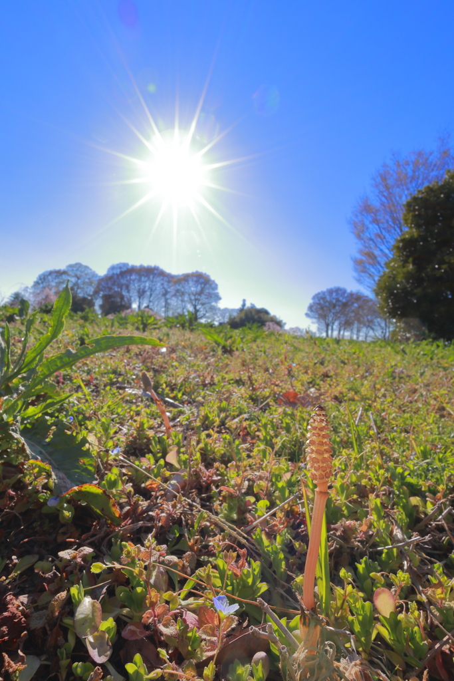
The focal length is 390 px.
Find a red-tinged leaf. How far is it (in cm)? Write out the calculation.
Pixel: (96, 501)
Opposite edges: (73, 487), (120, 516)
Apparent size = √((120 − 73)² + (516 − 487)²) = 55 px
True size ≈ 3.1 cm
Distance = focal length × true size / apparent size = 390 × 3.1 / 55 = 22.0 cm
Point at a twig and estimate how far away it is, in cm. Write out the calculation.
Pixel: (197, 506)
Opposite edges: (118, 457), (253, 546)
Apparent size = √((253 − 118)² + (546 − 457)²) = 162 px
True size ≈ 9.1 cm
Distance = focal length × true size / apparent size = 390 × 9.1 / 162 = 21.9 cm
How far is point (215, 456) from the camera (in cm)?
30.4
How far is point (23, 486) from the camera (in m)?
0.23
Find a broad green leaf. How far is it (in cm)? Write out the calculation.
Pixel: (88, 352)
Opposite edges: (32, 378), (155, 338)
Apparent size = √((155 − 32)² + (378 − 338)²) = 129 px
True size ≈ 8.5 cm
Distance = focal length × true size / apparent size = 390 × 8.5 / 129 = 25.7 cm
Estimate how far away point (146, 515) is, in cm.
23.1
